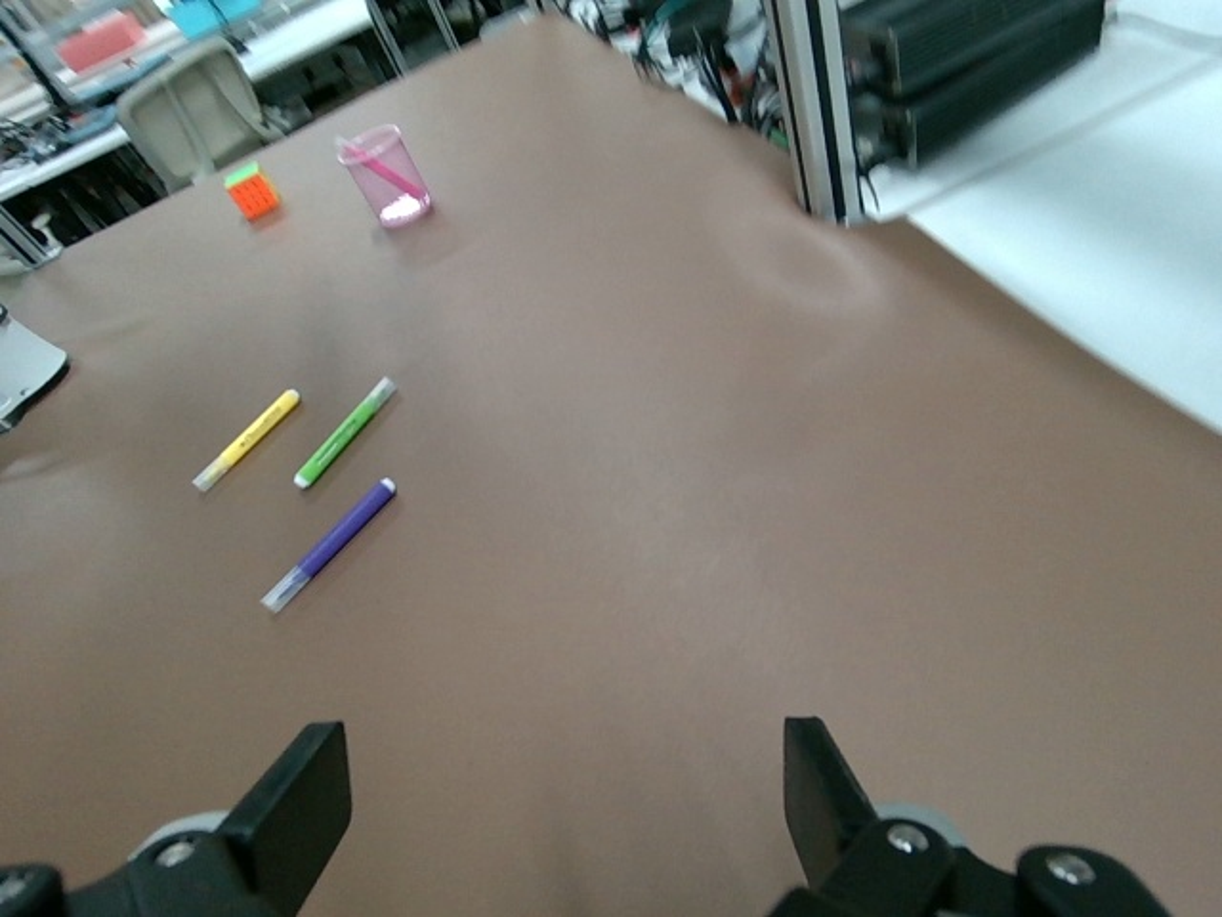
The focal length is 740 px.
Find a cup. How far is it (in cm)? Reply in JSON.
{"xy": [375, 157], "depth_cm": 93.2}
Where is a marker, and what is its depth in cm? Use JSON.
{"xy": [379, 495], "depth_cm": 59.3}
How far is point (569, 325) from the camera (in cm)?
68.6
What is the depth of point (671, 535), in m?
0.482
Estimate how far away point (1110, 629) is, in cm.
35.4
